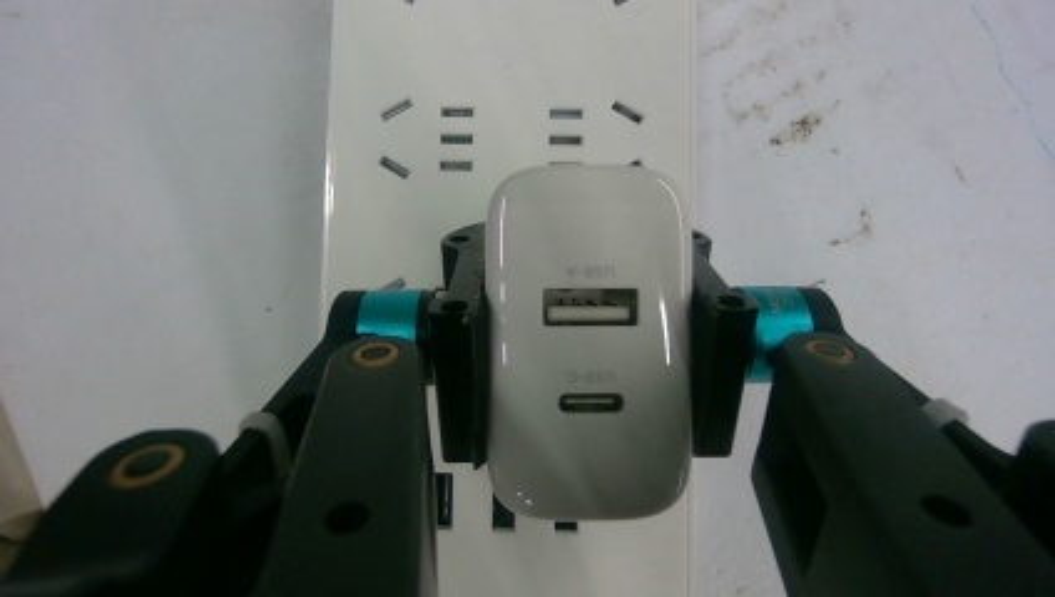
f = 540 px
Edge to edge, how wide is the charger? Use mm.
31
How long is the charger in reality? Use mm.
57
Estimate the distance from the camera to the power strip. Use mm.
126
